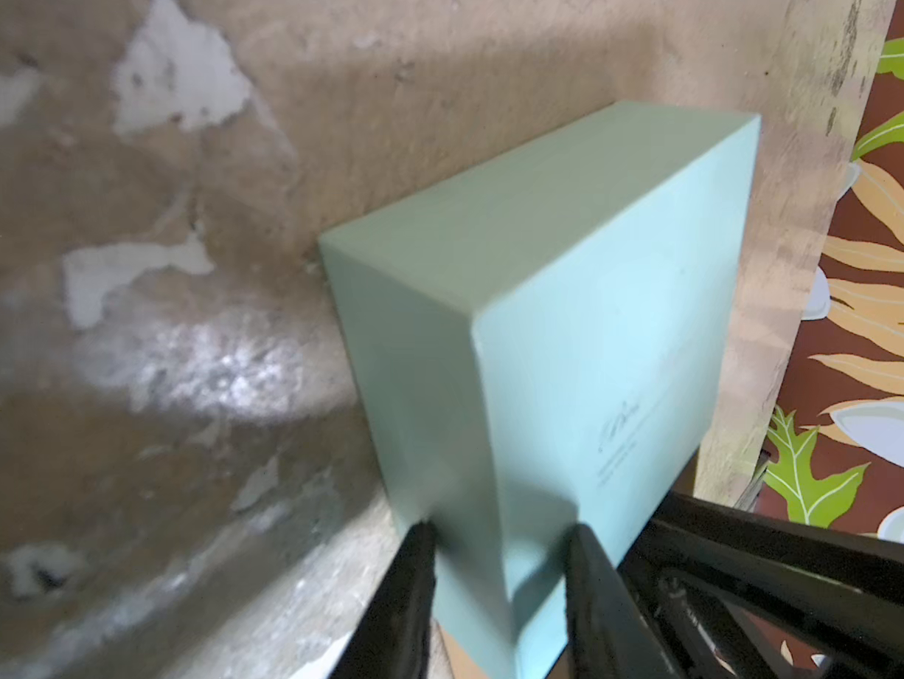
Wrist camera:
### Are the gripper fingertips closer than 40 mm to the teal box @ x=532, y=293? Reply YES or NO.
NO

